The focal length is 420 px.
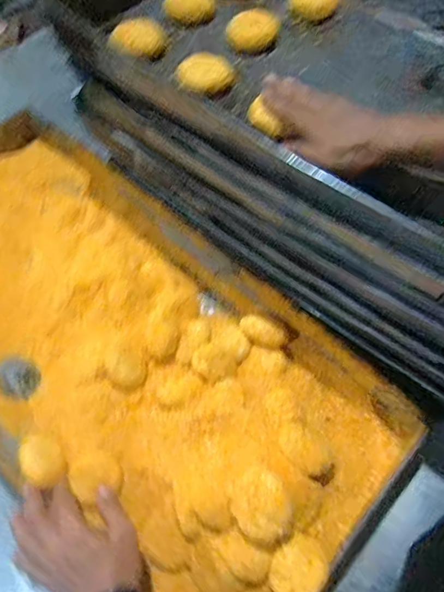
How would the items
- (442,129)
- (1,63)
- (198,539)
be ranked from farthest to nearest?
(1,63) → (198,539) → (442,129)

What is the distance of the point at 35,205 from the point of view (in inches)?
27.76

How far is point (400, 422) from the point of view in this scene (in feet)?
1.679

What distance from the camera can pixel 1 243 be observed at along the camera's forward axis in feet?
2.220

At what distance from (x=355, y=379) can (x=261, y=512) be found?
0.216 meters

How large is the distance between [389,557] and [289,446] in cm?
18.5

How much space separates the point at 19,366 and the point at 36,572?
0.261 meters

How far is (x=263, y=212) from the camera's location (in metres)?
0.468

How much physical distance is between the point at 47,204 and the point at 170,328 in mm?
340

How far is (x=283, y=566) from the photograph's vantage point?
0.404 metres

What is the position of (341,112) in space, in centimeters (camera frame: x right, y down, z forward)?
(11.8, -18.2, 41.2)

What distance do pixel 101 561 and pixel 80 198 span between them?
0.533 metres

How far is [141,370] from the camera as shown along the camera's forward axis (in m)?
0.517

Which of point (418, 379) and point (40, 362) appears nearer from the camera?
point (418, 379)

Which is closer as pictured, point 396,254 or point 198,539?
point 396,254

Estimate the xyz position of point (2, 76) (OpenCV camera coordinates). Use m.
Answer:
(-0.449, -0.450, 0.852)

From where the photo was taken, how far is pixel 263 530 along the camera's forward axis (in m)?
0.389

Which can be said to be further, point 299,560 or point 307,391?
point 307,391

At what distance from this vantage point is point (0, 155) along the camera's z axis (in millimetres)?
736

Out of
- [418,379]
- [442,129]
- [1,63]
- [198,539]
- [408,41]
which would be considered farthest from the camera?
[1,63]

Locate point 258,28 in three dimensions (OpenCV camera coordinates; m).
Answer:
(0.047, -0.345, 0.536)

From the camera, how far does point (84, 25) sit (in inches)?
18.82

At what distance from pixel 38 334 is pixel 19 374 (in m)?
0.059
